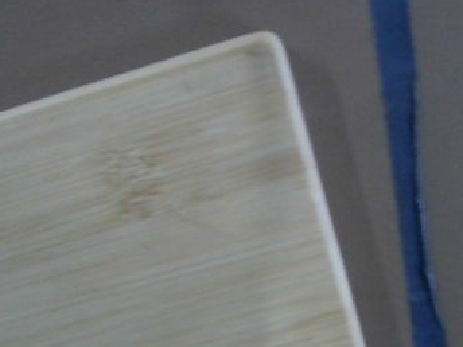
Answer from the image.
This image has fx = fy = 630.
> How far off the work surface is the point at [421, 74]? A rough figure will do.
0 in
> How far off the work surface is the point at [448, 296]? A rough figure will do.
0 in
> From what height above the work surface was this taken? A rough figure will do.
7 in
